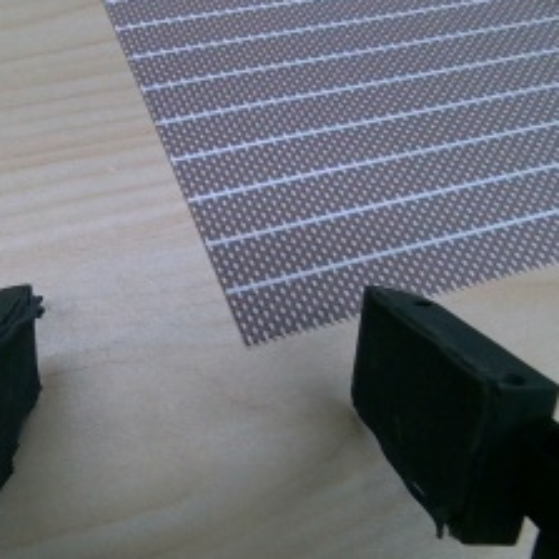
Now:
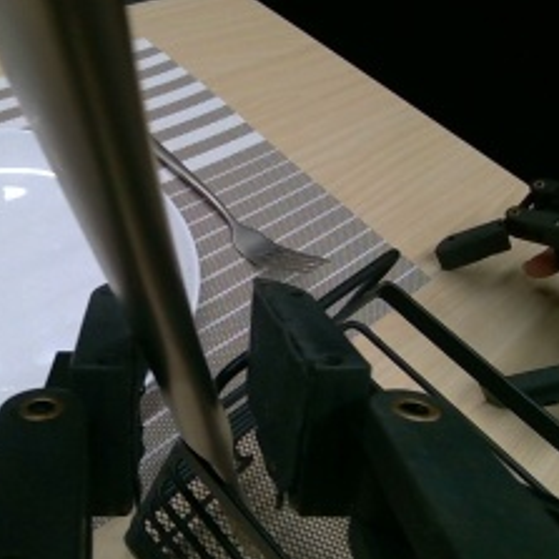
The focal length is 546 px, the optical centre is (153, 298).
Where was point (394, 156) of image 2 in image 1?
out of view
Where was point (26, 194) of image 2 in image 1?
out of view
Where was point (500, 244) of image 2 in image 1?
out of view
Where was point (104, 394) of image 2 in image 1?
on the gripper
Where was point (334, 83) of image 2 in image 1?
out of view
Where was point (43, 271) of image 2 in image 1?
out of view
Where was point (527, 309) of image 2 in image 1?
out of view
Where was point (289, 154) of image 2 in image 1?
out of view
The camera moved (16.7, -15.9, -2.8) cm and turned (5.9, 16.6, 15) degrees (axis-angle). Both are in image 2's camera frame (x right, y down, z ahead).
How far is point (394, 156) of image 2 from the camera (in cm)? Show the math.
Match in image 1: out of view, so can't triangulate
Depth by eye ≈ 40.7 cm
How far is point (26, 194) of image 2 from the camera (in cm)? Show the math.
Match in image 1: out of view, so can't triangulate
Depth by eye ≈ 32.2 cm
